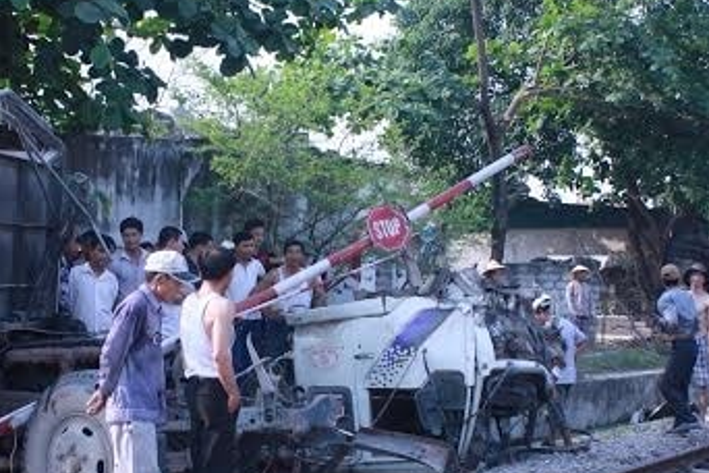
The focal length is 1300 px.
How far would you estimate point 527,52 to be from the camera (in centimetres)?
1907

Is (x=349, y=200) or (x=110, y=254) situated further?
(x=349, y=200)

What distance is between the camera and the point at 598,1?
18.4m

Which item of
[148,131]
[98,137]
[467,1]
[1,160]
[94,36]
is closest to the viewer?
[1,160]

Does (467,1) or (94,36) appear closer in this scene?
(94,36)

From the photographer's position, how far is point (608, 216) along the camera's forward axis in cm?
3431

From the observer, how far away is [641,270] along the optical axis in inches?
1270

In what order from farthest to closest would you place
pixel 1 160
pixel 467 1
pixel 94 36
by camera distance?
pixel 467 1 → pixel 94 36 → pixel 1 160

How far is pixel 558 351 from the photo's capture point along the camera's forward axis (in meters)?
12.6

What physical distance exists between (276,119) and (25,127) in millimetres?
7628

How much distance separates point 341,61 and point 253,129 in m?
1.85

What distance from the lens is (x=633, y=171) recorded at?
26.5m

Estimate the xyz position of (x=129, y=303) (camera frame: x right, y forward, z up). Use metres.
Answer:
(-1.21, 6.91, -0.36)

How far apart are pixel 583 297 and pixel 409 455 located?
8.08 metres

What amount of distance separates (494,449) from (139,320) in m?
5.27

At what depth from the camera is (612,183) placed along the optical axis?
95.2ft

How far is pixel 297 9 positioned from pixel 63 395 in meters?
5.86

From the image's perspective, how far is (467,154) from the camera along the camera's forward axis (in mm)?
23205

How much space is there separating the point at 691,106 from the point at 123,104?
11.3 meters

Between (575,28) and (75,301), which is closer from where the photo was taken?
(75,301)

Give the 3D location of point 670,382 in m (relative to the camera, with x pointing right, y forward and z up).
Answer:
(3.44, 14.40, -1.60)

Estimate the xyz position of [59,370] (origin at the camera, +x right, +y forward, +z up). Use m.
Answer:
(-2.01, 8.68, -0.91)

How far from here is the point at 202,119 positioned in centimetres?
1691
